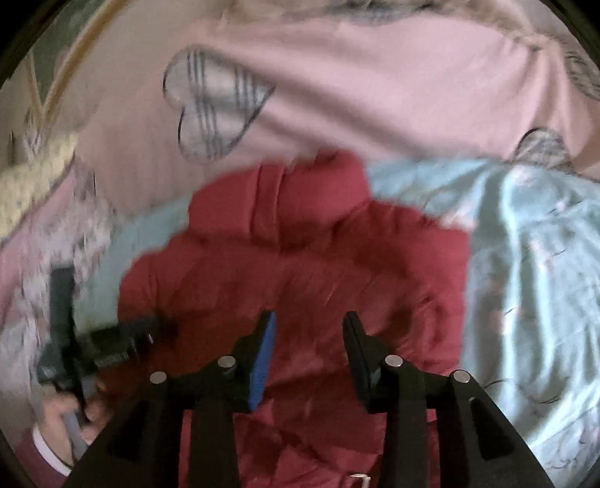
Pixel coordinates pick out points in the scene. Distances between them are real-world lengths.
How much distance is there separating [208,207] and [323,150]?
7.58 inches

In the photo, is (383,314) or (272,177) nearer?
(383,314)

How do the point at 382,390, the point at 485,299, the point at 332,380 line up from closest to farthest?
1. the point at 382,390
2. the point at 332,380
3. the point at 485,299

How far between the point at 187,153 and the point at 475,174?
478 mm

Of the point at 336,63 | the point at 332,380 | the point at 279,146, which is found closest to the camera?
the point at 332,380

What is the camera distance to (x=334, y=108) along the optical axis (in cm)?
28.8

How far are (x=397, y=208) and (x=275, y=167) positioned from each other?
6.32 inches

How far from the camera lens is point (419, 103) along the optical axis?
0.256m

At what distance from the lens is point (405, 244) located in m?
0.182

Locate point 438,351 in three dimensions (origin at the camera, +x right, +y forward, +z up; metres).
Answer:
(0.104, 0.140, -0.079)

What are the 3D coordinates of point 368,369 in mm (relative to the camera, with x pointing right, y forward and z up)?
(23, 70, -43)

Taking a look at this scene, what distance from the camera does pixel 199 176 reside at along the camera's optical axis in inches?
16.10

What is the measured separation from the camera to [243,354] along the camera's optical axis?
0.261ft

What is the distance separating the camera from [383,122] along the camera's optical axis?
284mm

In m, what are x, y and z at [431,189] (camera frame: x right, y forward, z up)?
(0.179, 0.281, 0.077)

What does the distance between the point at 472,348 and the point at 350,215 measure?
19.6 centimetres

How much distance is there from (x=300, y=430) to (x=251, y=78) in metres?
0.414

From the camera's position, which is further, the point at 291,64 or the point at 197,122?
the point at 197,122

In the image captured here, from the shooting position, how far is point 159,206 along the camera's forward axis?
19.07 inches

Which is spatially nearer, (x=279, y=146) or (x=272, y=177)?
(x=272, y=177)

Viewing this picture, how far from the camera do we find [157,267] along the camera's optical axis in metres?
0.306

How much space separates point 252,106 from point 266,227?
18.9 cm

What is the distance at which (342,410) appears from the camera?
13.1cm
